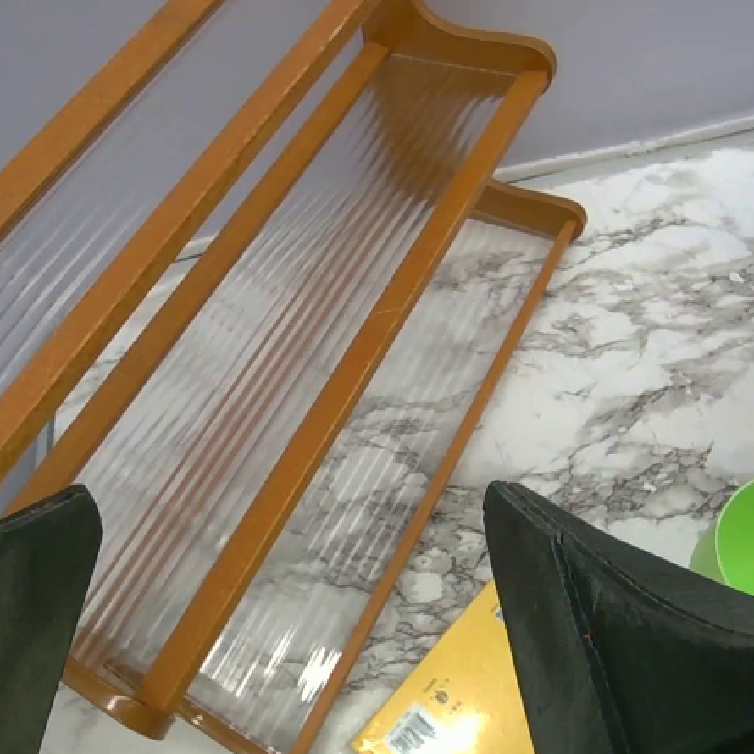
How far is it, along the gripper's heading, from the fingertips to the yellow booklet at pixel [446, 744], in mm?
21
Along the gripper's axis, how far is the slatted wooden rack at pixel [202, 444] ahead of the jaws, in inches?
10.0
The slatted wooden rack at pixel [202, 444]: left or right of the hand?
left
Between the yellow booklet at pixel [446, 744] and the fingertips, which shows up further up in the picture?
the fingertips
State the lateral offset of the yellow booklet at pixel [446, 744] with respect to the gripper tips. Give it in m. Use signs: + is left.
-0.082
